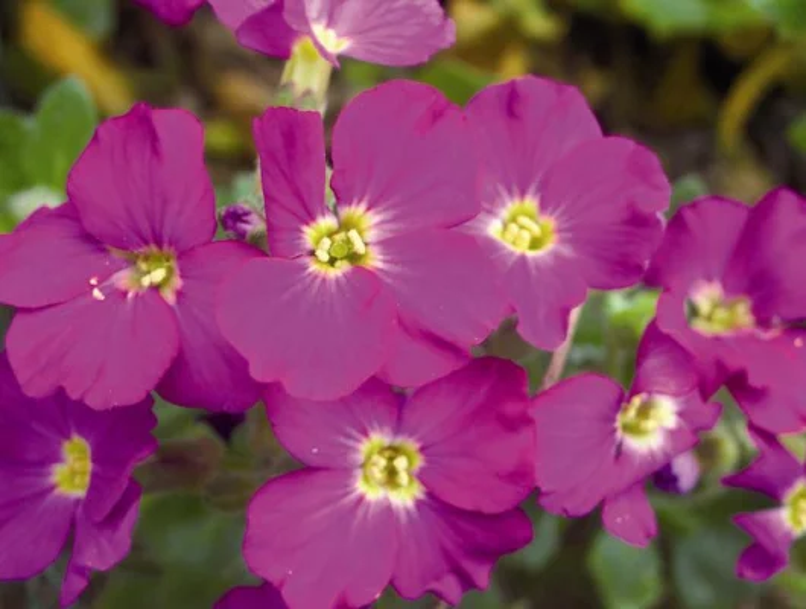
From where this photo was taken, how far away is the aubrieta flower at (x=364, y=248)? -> approx. 0.106 m
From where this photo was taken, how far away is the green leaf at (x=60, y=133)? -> approx. 0.141 m
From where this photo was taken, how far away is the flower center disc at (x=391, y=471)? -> approx. 0.109 m
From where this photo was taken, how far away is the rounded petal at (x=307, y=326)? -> approx. 0.101 m
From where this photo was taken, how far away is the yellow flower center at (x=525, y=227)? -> approx. 0.111 m
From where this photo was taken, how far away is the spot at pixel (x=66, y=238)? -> approx. 0.107 m
